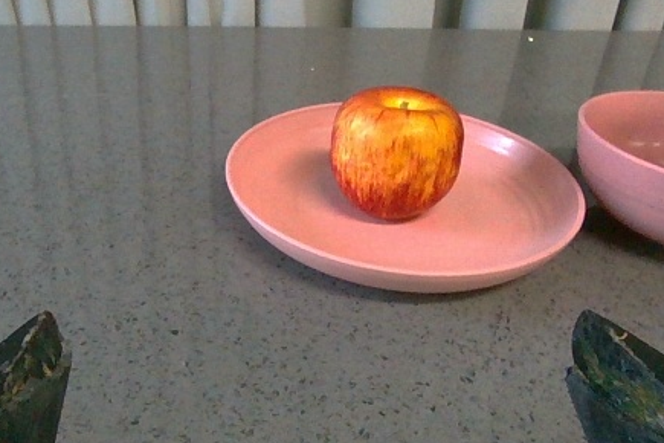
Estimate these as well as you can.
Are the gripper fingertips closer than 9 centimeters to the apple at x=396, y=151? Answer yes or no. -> no
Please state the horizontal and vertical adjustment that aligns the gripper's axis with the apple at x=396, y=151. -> right 6.3 centimeters and down 6.5 centimeters
